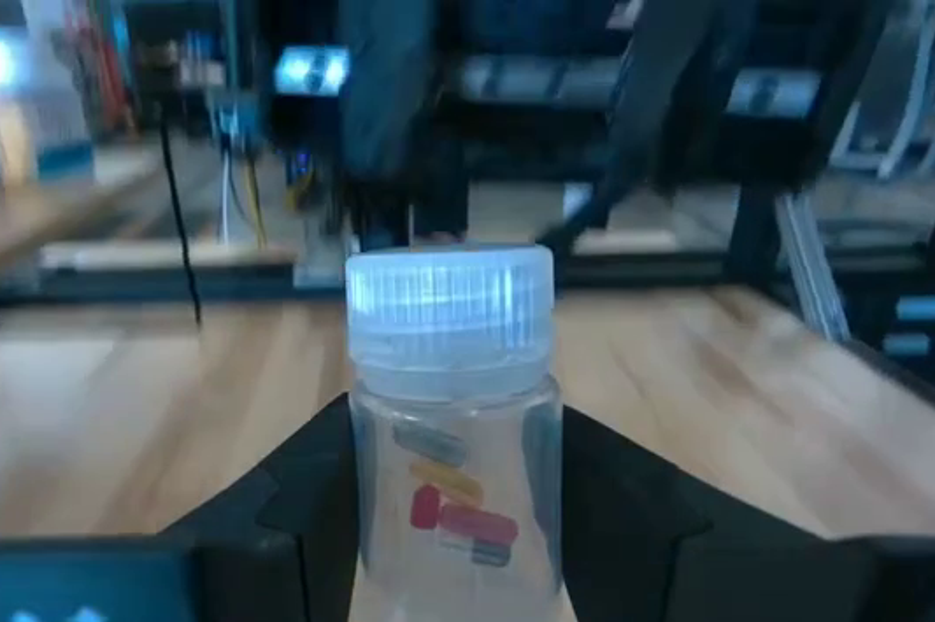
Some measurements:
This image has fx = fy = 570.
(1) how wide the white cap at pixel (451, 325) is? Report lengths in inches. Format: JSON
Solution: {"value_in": 0.8}
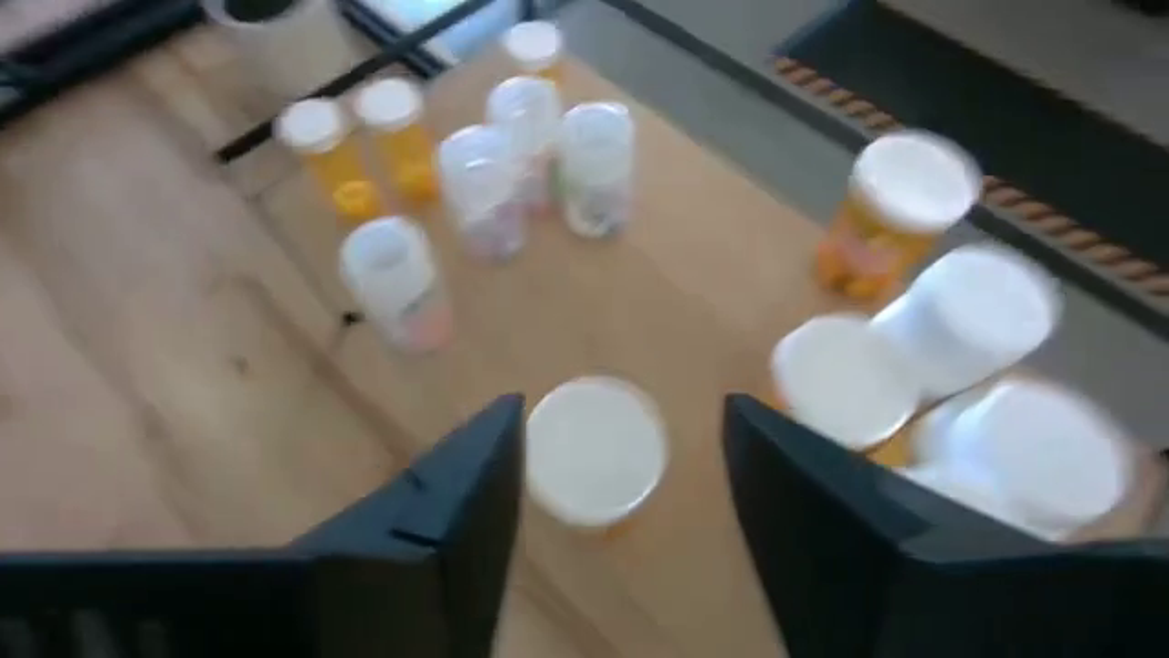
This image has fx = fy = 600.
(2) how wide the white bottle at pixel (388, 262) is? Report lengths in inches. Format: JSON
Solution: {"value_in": 1.3}
